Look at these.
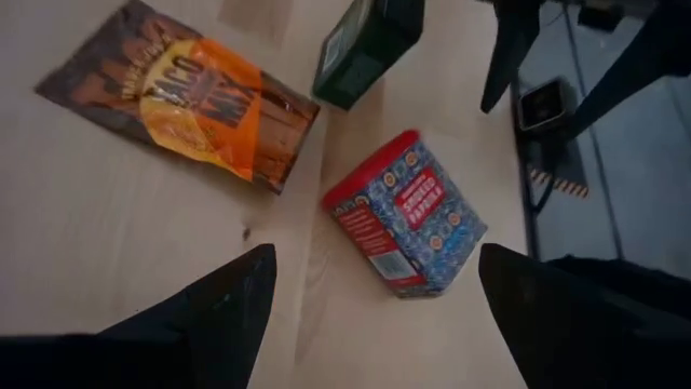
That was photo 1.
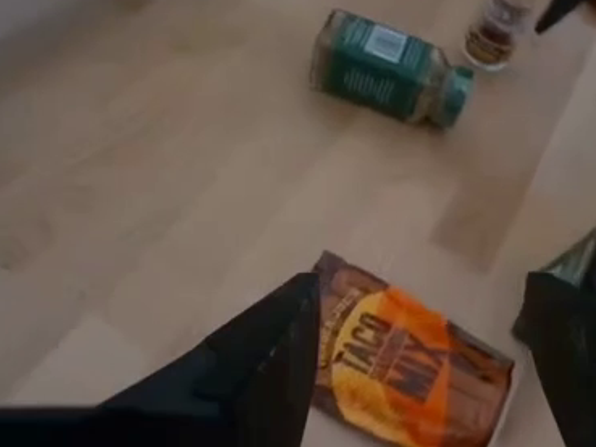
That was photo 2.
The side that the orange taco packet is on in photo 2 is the right.
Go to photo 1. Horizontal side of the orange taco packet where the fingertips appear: right
